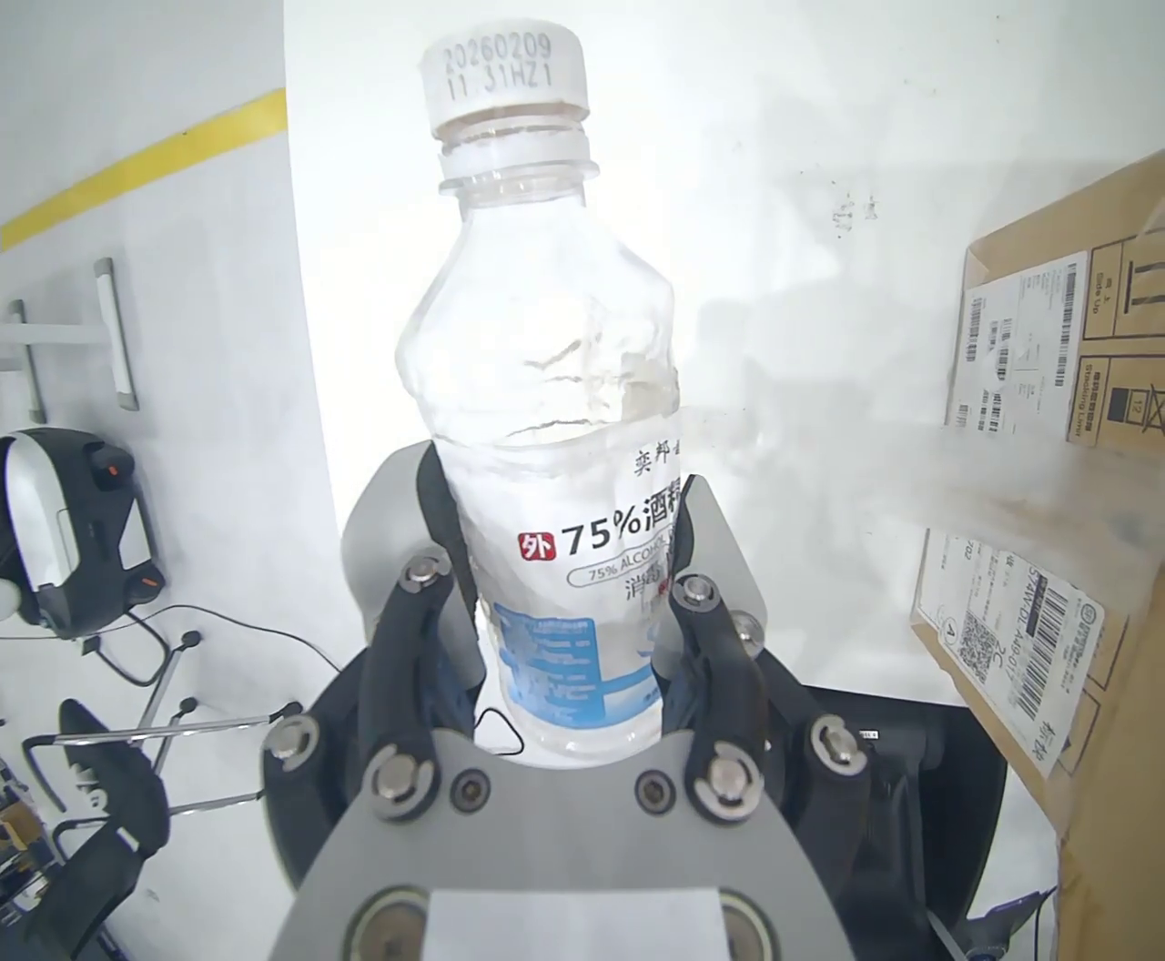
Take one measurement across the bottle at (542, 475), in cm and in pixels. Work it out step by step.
True size ≈ 17.2 cm
Edge pixels: (516, 20), (559, 752)
Size in pixels = √((559 - 516)² + (752 - 20)²) = 733 px
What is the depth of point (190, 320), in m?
1.20
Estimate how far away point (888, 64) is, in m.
0.21
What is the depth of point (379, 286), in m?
0.34
